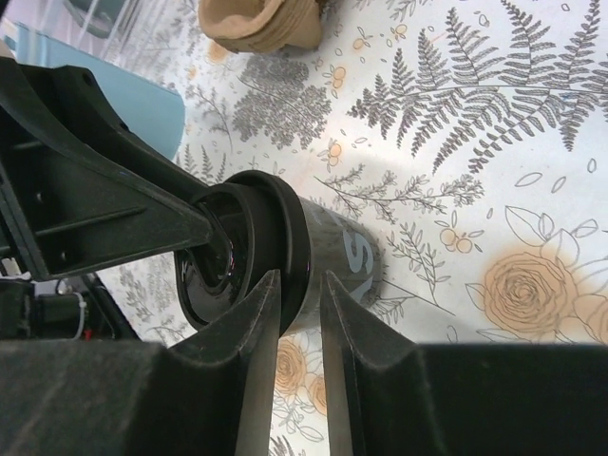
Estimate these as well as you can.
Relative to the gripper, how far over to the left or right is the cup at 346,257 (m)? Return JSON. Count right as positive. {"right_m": 0.023}
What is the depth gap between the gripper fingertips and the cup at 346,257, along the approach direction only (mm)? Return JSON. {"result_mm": 31}
